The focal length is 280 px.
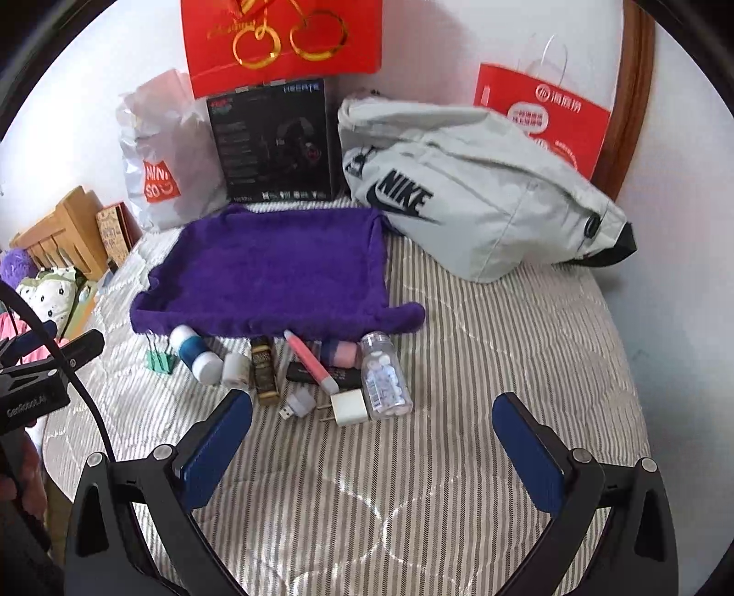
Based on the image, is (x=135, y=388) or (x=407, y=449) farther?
(x=135, y=388)

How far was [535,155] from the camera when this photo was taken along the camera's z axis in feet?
0.756

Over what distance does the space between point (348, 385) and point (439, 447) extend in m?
0.105

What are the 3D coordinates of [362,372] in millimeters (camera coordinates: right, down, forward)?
(-10, 57, 261)

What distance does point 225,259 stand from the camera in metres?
0.383

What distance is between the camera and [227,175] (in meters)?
0.434

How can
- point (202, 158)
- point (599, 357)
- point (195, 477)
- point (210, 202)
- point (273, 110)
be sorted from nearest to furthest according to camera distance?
point (195, 477) → point (599, 357) → point (273, 110) → point (202, 158) → point (210, 202)

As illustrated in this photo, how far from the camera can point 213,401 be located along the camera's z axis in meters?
0.255

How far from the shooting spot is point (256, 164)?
0.418 metres

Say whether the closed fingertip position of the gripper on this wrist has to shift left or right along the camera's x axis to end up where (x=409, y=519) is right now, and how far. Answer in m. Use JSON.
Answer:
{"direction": "right", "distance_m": 0.030}

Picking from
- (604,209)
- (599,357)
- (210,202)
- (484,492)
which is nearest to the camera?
(484,492)

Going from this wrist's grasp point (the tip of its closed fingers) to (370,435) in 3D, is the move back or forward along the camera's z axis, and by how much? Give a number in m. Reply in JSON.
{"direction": "forward", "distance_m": 0.113}

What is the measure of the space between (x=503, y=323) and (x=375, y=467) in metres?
0.223

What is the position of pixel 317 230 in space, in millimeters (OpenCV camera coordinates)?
(-84, -124, 409)

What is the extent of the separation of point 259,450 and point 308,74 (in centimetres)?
47.8

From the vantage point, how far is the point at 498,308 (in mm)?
334

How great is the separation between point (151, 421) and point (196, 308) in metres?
0.161

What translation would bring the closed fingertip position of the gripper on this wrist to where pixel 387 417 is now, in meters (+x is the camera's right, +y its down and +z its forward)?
(0.012, 0.058, 0.111)

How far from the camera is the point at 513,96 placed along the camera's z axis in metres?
0.284

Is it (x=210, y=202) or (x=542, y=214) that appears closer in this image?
(x=542, y=214)

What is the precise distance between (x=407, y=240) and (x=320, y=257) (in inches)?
5.19

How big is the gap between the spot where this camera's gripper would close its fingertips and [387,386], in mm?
115

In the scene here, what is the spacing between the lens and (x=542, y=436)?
73 mm

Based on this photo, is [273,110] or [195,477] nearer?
[195,477]

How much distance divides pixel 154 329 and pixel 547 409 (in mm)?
489

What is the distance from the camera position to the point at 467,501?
0.199m

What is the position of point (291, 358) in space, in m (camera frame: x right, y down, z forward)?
(-0.087, 0.050, 0.291)
